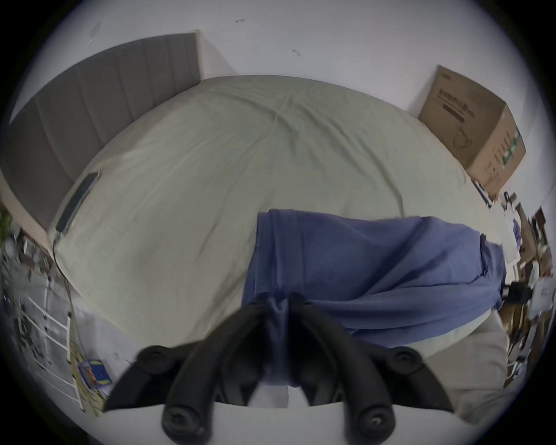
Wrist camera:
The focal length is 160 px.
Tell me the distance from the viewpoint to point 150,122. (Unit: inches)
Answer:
13.3
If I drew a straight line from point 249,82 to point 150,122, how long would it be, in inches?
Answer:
18.9
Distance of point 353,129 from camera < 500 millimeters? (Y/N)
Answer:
Y
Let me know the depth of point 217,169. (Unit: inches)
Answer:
8.5
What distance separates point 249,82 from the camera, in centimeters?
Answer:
56.3
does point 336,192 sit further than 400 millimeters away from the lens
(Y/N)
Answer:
N
